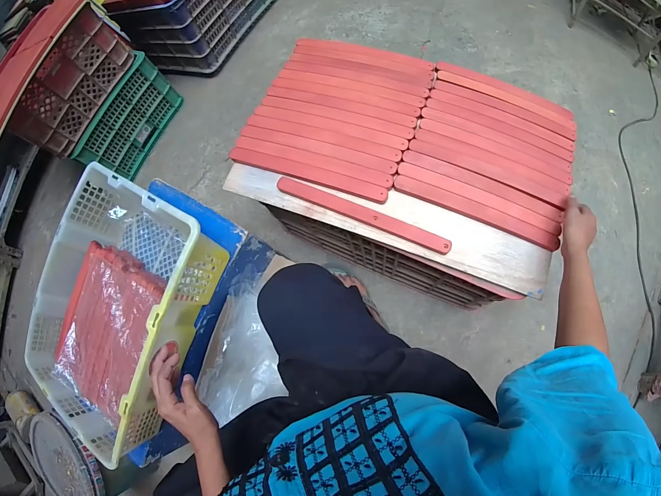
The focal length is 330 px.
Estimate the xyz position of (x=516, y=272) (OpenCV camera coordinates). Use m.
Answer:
(0.306, 0.038, 0.484)

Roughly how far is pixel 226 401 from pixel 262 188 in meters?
0.455

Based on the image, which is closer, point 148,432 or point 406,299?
point 148,432

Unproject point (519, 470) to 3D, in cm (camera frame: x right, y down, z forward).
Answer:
(9.9, 11.9, 12.6)

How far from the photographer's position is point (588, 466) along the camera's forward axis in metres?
0.111

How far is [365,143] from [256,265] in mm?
335

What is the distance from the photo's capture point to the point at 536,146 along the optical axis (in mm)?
501

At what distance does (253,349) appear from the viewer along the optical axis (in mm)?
696

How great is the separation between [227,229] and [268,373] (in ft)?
1.075

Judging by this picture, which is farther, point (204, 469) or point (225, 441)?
point (225, 441)

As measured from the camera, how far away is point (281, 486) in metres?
0.212

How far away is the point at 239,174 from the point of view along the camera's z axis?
597mm

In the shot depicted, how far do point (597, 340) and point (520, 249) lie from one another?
0.230 metres

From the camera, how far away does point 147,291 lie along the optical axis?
517 mm

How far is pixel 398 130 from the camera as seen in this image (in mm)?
550

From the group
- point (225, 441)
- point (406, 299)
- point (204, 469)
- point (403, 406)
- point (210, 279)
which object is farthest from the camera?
point (406, 299)

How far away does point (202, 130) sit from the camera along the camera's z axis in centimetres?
103.0

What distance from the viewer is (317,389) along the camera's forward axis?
0.406 meters

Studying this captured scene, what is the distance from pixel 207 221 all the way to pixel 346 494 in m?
0.551

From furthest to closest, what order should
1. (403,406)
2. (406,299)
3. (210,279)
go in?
(406,299) → (210,279) → (403,406)

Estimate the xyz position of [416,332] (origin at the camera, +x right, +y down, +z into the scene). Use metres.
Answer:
(0.218, 0.214, 0.802)

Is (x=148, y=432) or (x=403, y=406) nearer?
(x=403, y=406)

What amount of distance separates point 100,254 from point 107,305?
106 mm
